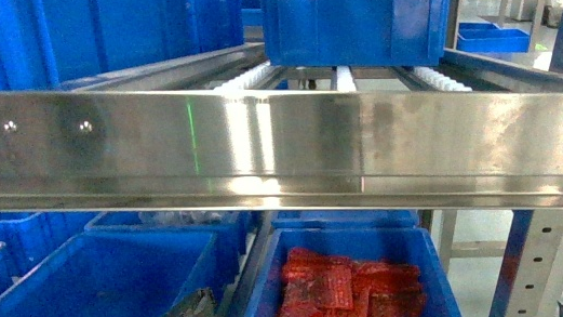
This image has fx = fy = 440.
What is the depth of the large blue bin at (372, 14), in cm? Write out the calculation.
Real size ≈ 32.3 cm
Edge pixels: (265, 14), (446, 14)
Apparent size = 446 − 265 = 181 px
Depth = focal length × real size / apparent size = 440 × 32.3 / 181 = 78.5 cm
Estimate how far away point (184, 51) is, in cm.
77.0
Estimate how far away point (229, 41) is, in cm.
104.0
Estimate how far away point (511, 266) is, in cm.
61.6
